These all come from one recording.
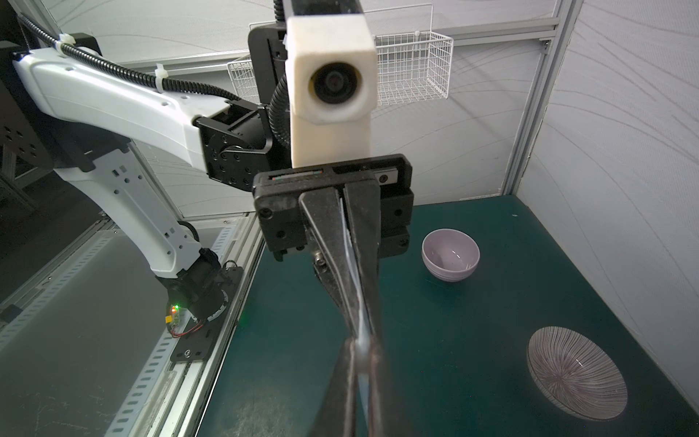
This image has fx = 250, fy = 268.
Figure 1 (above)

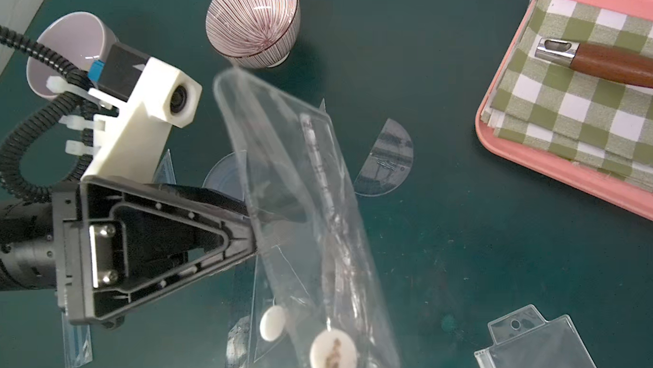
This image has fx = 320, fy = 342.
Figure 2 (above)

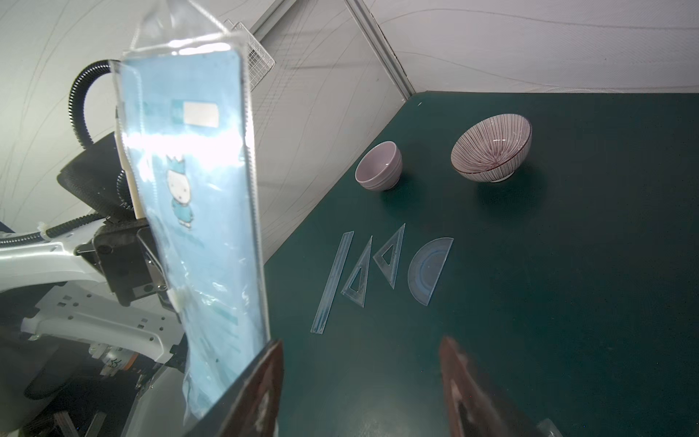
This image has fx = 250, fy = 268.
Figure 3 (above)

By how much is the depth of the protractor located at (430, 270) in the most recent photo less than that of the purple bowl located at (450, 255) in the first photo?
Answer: 19.8 cm
